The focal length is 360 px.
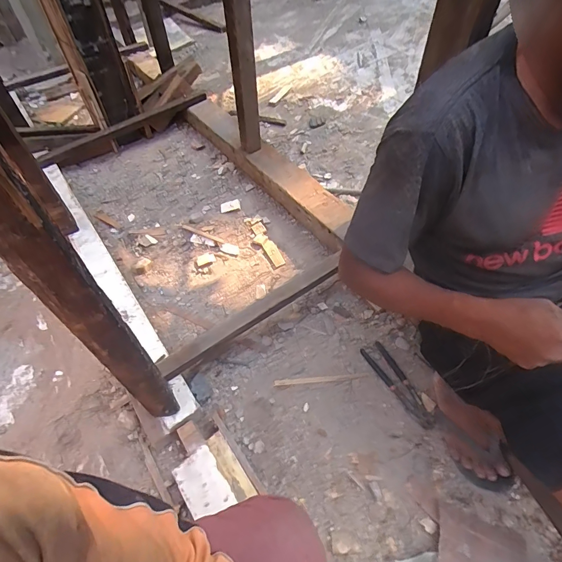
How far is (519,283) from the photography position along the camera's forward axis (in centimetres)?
59.8

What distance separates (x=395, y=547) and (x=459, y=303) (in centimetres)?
49.6

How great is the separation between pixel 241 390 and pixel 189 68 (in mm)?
1308

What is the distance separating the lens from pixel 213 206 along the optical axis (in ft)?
4.006

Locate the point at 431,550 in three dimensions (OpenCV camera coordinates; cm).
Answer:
(27.0, 48.4, 65.5)

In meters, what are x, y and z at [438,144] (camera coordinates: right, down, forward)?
(0.192, -0.165, 0.443)

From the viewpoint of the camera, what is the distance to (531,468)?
1.848 feet

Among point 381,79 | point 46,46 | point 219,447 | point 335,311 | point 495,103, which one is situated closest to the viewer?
point 495,103

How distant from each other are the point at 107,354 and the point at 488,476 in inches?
29.21

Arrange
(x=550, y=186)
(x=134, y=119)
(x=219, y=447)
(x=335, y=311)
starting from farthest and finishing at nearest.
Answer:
(x=134, y=119)
(x=335, y=311)
(x=219, y=447)
(x=550, y=186)

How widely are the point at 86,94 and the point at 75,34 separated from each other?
0.221 metres

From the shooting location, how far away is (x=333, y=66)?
1.789m

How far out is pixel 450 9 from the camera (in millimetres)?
516

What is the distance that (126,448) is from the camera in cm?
77.5

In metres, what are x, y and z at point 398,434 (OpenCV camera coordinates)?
(0.254, 0.330, 0.785)

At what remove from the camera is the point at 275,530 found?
413 millimetres

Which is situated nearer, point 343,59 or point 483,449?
point 483,449

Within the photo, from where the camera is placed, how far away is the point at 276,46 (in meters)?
1.981

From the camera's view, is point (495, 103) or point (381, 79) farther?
point (381, 79)

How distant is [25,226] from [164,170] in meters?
1.091

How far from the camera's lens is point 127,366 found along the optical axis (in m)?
0.547

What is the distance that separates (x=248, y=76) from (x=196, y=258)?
0.564m

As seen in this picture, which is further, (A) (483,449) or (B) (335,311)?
(B) (335,311)
